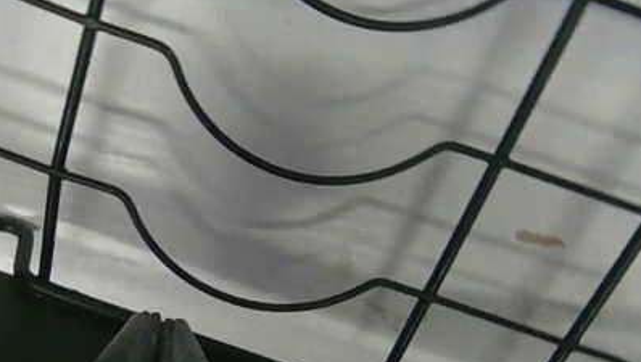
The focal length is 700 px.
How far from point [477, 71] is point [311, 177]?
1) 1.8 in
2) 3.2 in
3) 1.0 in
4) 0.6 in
1)
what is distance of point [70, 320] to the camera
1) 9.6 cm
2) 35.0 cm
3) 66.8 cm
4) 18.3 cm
4)
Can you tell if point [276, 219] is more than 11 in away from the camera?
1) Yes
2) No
2)
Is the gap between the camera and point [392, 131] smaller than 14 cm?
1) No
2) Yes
1)
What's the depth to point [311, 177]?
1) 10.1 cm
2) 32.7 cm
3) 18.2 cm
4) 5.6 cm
3)
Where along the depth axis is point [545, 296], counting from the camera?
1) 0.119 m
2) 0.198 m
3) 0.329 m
2)
